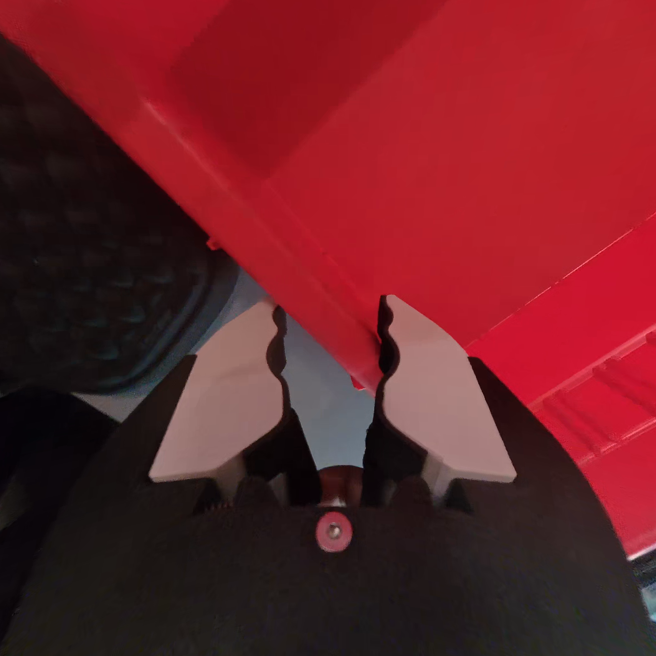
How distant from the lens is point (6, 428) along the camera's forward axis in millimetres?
247

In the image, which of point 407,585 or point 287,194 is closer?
point 407,585

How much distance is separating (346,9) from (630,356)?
196mm

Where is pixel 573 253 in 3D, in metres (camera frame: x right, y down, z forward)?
(0.138, -0.043, 0.168)

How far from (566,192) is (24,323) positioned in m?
0.26

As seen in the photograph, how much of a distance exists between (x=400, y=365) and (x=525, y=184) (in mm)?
127

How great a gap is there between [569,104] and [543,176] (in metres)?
0.03

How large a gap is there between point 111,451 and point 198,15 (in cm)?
13.6

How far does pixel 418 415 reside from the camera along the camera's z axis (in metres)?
0.07

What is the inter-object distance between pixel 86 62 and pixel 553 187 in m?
0.19

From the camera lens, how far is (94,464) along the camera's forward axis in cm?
6.5

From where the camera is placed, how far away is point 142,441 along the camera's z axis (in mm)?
69

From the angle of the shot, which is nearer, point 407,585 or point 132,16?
point 407,585

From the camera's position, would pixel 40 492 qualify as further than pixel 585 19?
Yes

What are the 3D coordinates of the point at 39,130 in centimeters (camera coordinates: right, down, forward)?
(-9.6, -6.7, 10.4)

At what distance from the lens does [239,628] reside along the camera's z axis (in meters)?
0.04

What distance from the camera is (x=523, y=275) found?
0.17 m

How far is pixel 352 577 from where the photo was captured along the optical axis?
1.81 inches

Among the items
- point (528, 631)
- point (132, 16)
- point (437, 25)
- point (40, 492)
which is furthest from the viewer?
point (40, 492)

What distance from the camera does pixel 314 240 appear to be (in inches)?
5.88

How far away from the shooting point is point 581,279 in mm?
170

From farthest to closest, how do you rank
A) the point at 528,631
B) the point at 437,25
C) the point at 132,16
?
the point at 437,25 > the point at 132,16 > the point at 528,631

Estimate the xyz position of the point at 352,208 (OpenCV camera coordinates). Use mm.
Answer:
(12, -58, 145)
